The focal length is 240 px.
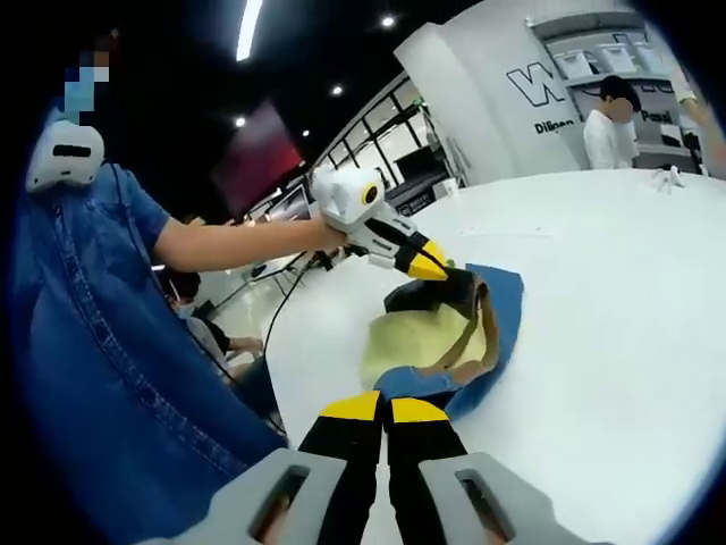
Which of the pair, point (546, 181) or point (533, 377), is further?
point (546, 181)

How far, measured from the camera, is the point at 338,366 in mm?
387

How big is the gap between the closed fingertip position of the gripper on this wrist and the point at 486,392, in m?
0.131

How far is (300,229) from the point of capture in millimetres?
320

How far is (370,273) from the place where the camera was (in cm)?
68.0

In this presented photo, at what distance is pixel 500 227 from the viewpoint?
0.466 m

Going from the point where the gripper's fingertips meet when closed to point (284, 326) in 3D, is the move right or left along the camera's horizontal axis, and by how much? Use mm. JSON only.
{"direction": "left", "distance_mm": 303}

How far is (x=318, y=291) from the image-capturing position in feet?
2.703

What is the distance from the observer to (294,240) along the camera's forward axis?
320mm

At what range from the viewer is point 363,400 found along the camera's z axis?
100 millimetres

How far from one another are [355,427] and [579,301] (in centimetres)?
26.9

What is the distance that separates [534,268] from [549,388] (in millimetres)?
199

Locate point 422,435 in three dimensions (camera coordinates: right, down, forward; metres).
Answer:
(0.017, 0.053, 0.071)

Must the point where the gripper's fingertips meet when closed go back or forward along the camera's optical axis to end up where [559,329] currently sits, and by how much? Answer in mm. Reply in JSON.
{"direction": "forward", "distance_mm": 67}

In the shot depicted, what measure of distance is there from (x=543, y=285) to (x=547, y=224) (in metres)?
0.189

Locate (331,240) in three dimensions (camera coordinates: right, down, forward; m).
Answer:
(-0.061, -0.062, 0.330)

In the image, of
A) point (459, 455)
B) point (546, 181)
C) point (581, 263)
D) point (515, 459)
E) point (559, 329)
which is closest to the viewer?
point (459, 455)

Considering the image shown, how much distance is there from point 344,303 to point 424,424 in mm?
532

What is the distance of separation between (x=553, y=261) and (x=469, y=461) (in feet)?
1.108

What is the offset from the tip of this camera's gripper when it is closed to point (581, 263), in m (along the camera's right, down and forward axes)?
(0.269, -0.083, 0.109)

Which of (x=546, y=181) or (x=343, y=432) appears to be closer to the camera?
(x=343, y=432)

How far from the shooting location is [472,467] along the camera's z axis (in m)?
0.049

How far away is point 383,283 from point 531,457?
47.9 centimetres

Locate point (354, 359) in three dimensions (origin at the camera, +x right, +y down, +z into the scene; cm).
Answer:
(-3.4, 12.3, 38.0)

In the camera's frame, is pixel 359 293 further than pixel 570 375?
Yes

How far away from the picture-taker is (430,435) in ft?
0.233

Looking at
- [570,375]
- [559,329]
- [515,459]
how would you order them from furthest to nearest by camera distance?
[559,329], [570,375], [515,459]
